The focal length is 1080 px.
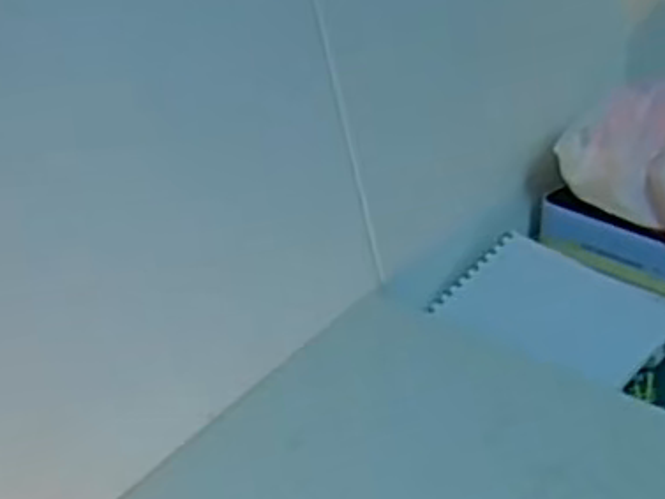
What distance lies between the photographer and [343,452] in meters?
0.816

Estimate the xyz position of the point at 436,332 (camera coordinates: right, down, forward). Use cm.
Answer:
(9.6, 7.6, 98.3)

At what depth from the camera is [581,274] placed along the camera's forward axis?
1.034 m

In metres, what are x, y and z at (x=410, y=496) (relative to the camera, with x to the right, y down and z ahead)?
(0.056, 0.177, 0.769)

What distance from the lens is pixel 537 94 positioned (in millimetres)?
1080

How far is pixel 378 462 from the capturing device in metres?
0.800

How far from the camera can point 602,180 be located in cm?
100.8

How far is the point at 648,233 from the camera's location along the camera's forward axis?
1.008 m

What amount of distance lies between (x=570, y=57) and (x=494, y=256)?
0.213 metres

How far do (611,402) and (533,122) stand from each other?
0.377 m

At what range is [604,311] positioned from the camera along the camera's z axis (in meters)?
0.993

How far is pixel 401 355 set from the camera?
918 millimetres

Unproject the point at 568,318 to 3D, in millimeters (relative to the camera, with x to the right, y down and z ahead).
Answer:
(224, 64, 1001)

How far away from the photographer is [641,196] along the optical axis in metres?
1.000
